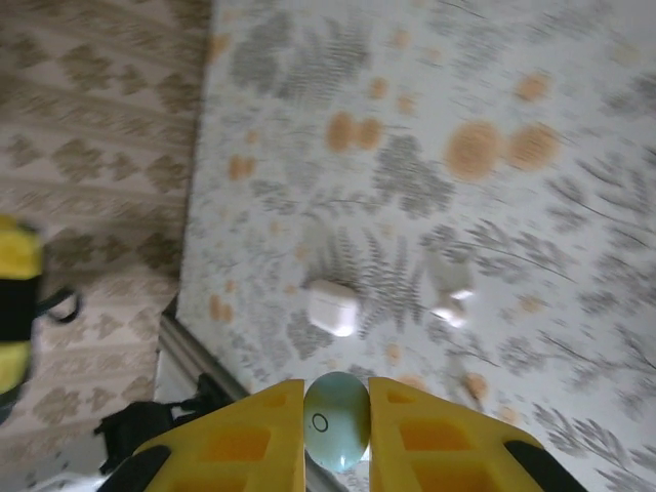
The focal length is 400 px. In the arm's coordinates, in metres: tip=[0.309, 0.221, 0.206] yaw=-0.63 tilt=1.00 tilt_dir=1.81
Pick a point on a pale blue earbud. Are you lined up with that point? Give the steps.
Pale blue earbud: at (336, 423)
Where the gripper would land if lowered vertically: (601, 336)
Gap right in the image ≈ 0.008 m, after correcting for the viewing angle (in raw pixels, the point is left of the landing spot)
Gap up in the image ≈ -0.002 m
Image right, in the arm's axes = (cos(yaw), sin(yaw)) = (cos(-0.63), sin(-0.63)) = (0.808, -0.589)
Image up, in the arm's axes = (-sin(yaw), cos(yaw)) = (0.589, 0.808)
Move = gap right × image right + gap up × image up = 0.008 × (0.808, -0.589) + (-0.002) × (0.589, 0.808) = (0.005, -0.006) m
Goal = tip + move = (0.309, 0.221) + (0.005, -0.006) = (0.314, 0.215) m
Distance to move = √(0.005² + (-0.006)²) = 0.008 m
Lined up (within 0.02 m)? 0.008 < 0.02, so yes
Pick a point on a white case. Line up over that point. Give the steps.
White case: at (333, 306)
Where the gripper would land if lowered vertically: (601, 336)
Gap right in the image ≈ -0.199 m
Gap up in the image ≈ 0.018 m
Image right, in the arm's axes = (cos(yaw), sin(yaw)) = (cos(-0.63), sin(-0.63)) = (0.808, -0.589)
Image up, in the arm's axes = (-sin(yaw), cos(yaw)) = (0.589, 0.808)
Move = gap right × image right + gap up × image up = -0.199 × (0.808, -0.589) + 0.018 × (0.589, 0.808) = (-0.150, 0.132) m
Goal = tip + move = (0.309, 0.221) + (-0.150, 0.132) = (0.159, 0.353) m
Distance to move = √((-0.150)² + 0.132²) = 0.200 m
Already lined up (within 0.02 m)? 0.200 ≥ 0.02, so no
